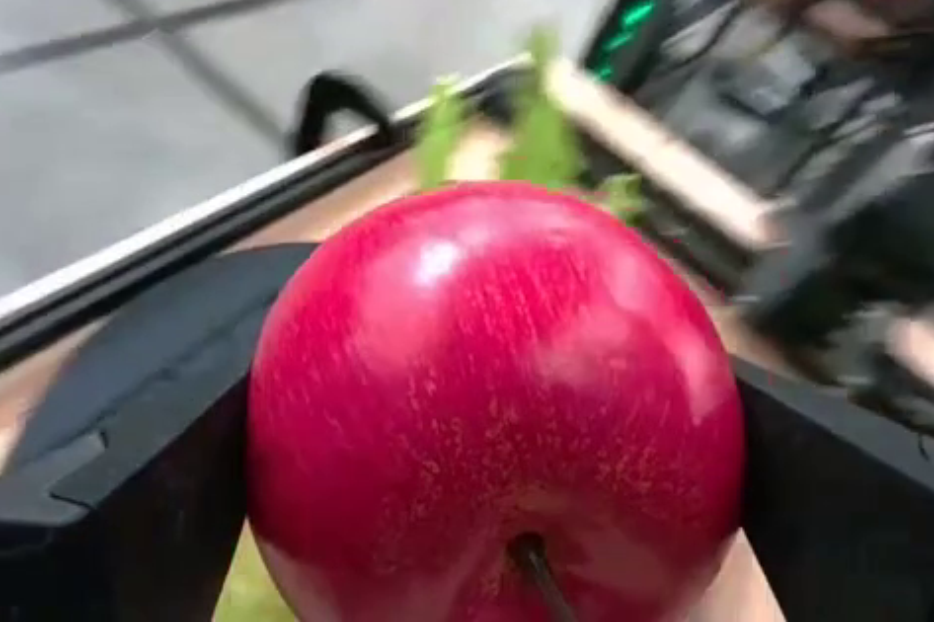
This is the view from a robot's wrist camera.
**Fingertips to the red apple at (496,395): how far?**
Approximately 3.4 cm

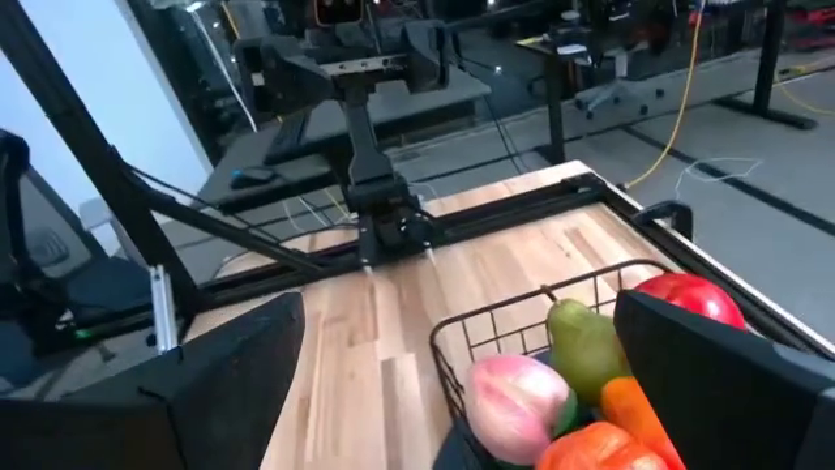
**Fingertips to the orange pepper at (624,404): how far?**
Approximately 23.4 cm

